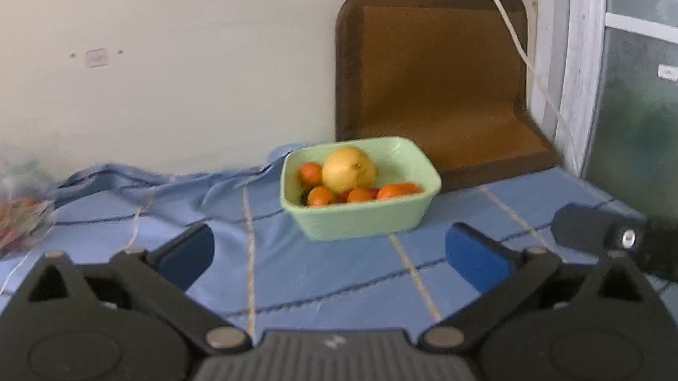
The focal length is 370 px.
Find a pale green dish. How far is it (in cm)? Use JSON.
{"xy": [398, 159], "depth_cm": 50.0}
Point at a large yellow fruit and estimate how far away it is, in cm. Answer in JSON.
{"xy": [349, 168], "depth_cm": 43.2}
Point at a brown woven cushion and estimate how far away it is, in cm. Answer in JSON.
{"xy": [429, 65], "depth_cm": 55.0}
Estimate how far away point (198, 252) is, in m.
0.12
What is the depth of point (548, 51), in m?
0.60
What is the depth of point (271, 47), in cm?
50.2
